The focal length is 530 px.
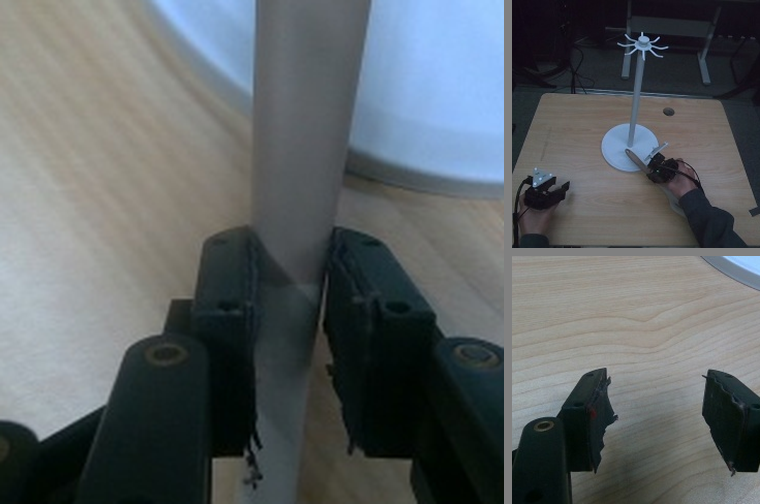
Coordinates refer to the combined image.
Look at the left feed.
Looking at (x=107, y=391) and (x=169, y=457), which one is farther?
(x=107, y=391)

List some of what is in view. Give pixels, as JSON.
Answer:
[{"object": "long flat grey utensil handle", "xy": [307, 107]}]

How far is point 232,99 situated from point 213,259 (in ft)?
0.189

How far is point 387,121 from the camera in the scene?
127mm

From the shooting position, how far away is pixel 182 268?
0.421 ft

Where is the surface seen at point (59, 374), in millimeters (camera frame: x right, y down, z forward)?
(-46, 29, 123)

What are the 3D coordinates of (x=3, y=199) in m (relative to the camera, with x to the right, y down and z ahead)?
(-0.061, -0.013, 0.127)

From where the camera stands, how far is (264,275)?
0.308ft

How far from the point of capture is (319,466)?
12.3 centimetres

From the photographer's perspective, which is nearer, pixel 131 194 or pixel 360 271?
pixel 360 271

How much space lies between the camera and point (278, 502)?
0.099 m

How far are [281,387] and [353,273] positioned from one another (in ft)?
0.087

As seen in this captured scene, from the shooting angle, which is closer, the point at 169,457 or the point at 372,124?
the point at 169,457

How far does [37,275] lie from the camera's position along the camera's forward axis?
125mm

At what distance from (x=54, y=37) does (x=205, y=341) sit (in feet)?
0.328

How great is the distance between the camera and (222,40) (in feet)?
0.413

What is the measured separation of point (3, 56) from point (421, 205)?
114 mm

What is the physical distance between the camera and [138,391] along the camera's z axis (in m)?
0.064
